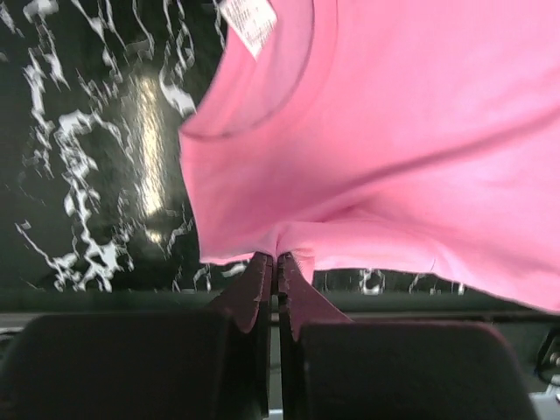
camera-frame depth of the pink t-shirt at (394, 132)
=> Looks like 291 millimetres.
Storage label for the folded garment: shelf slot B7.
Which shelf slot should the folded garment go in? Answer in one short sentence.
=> The folded garment should go in shelf slot B7.
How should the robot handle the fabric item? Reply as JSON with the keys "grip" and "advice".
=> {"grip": "gentle but secure pinch", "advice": "Move slowly so the fabric doesn't slip, stretch or bunch up."}
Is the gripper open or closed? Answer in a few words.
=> Closed, or nearly so
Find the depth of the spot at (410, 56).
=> The depth is 270 millimetres.
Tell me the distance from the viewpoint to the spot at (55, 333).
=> Its depth is about 32 millimetres.
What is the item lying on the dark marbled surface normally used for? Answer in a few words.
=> Wearing on the upper body
